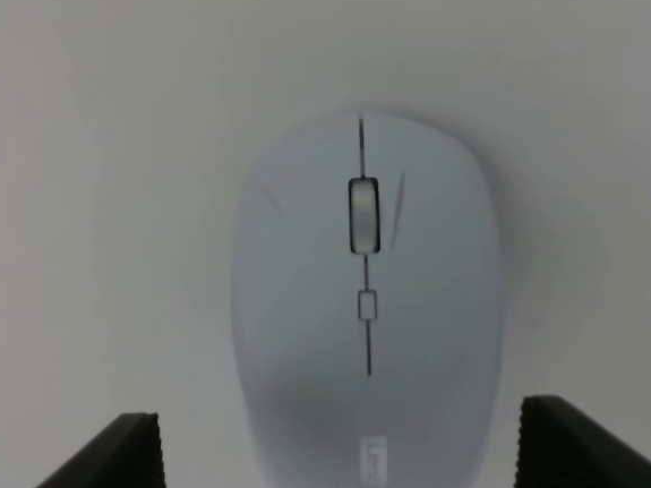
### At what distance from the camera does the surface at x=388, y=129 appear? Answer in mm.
The surface at x=388, y=129 sits about 144 millimeters away.

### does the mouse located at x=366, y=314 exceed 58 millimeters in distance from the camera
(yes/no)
yes

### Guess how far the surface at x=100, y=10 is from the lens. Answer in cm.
I'd estimate 15.6 centimeters.

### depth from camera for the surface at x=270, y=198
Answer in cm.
14.5 centimeters, roughly.

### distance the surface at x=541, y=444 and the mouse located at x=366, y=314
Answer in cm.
About 4.4 centimeters, straight-line.

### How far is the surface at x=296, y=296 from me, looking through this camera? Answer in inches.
I'd say 5.6 inches.

